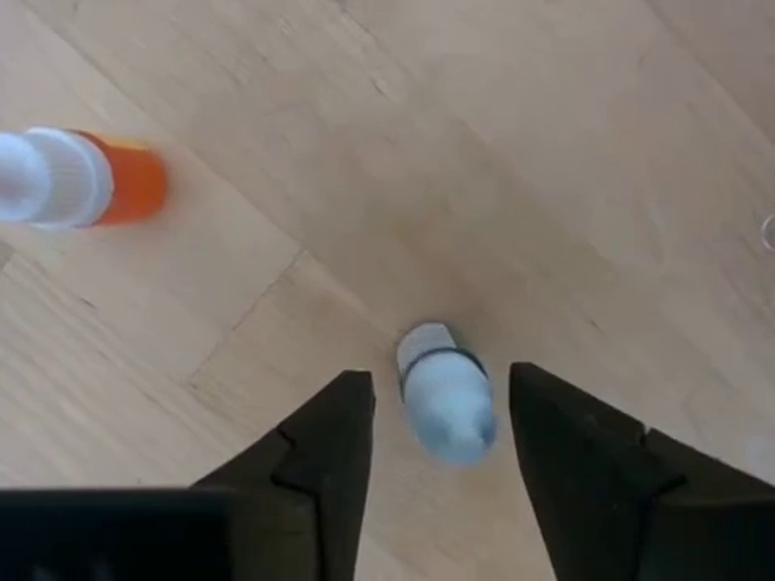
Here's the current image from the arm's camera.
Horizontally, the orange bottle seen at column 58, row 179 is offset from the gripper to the left.
